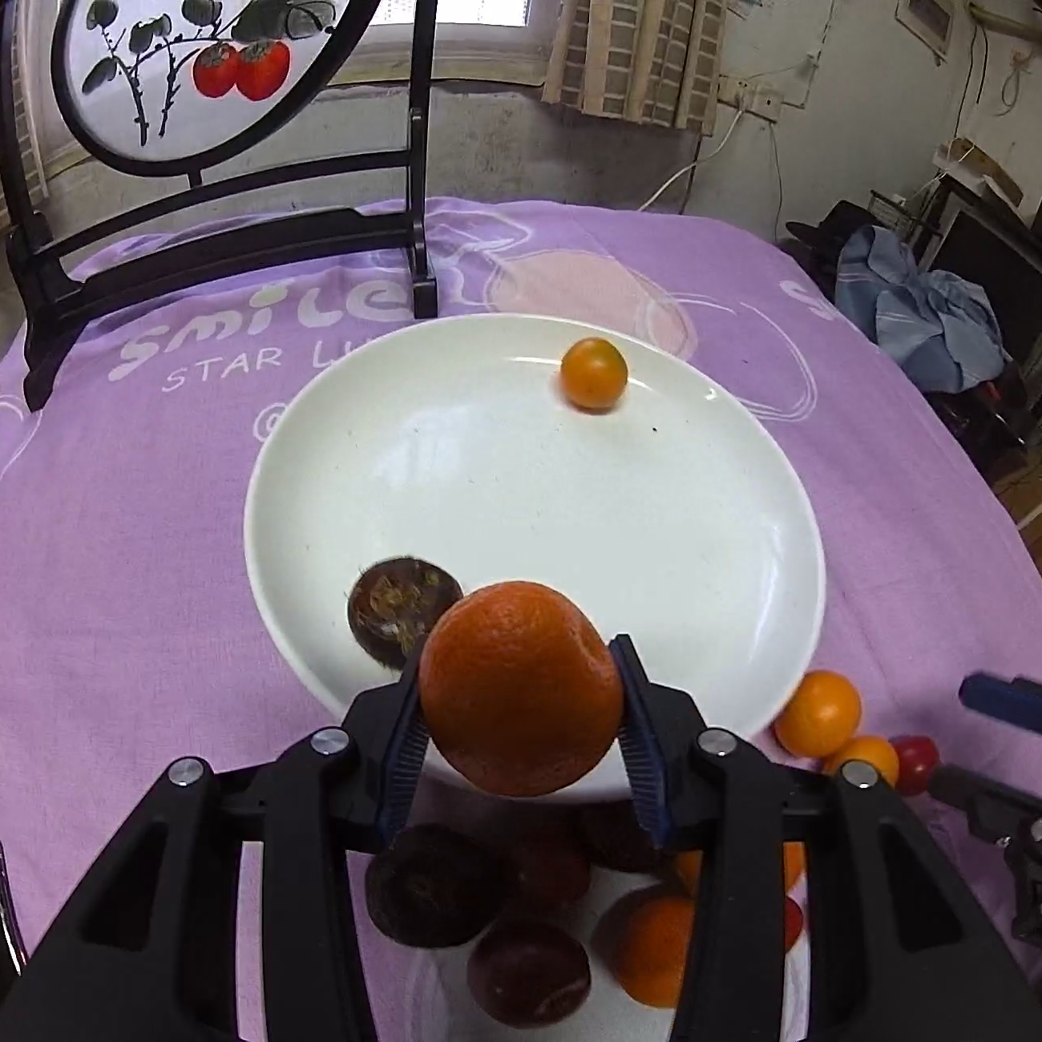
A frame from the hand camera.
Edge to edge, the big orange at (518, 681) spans 0.038 m.
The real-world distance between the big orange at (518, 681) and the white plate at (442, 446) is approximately 0.176 m.
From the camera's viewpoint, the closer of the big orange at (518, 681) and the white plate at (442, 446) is the big orange.
